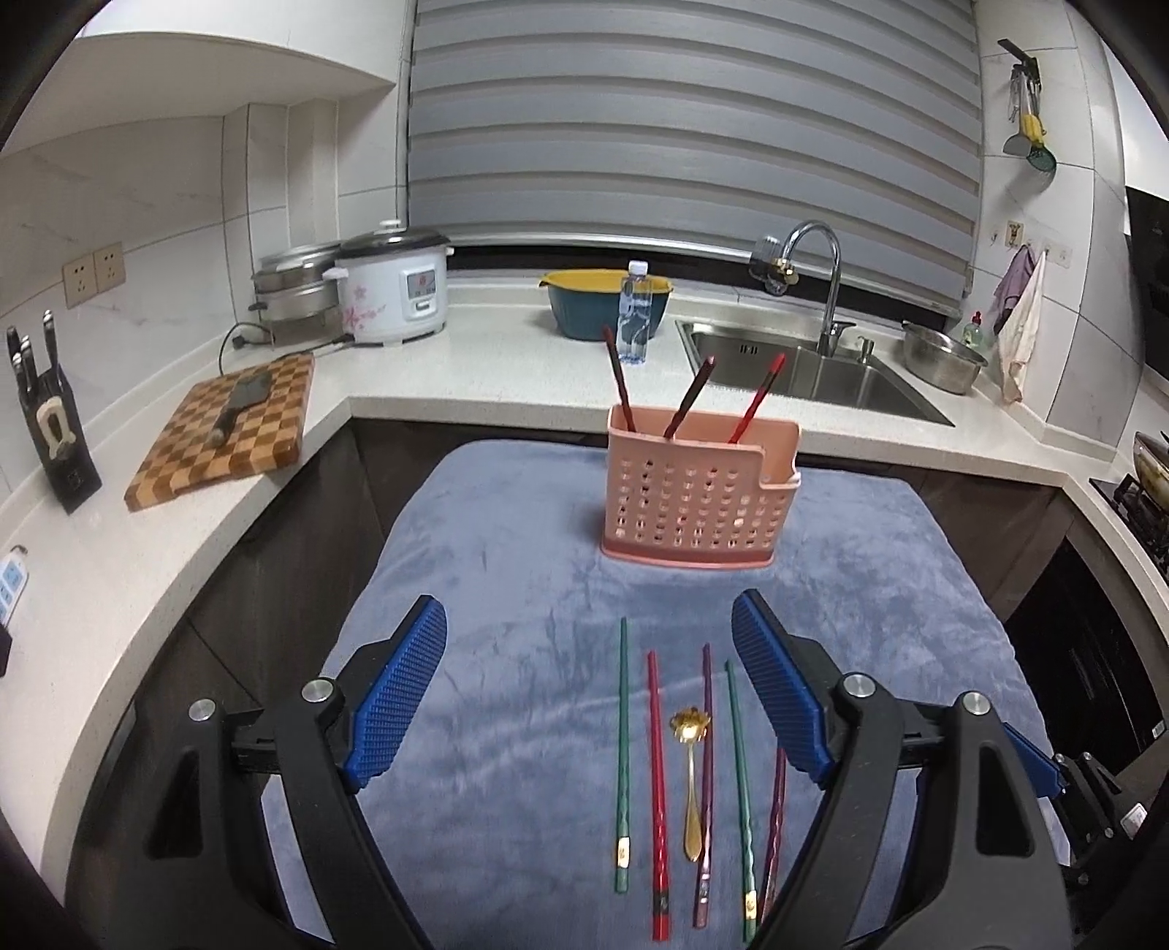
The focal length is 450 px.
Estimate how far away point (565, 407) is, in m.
0.62
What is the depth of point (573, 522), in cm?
49.5
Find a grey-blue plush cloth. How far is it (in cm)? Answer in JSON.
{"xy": [512, 526], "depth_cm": 48.6}
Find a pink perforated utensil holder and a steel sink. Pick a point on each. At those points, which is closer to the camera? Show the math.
Pink perforated utensil holder: pixel (701, 496), depth ≈ 39.4 cm
Steel sink: pixel (804, 367), depth ≈ 102.5 cm
Comparison: 39.4 < 102.5
Answer: pink perforated utensil holder
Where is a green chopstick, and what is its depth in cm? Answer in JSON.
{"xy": [623, 752], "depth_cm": 27.5}
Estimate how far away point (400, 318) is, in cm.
79.5
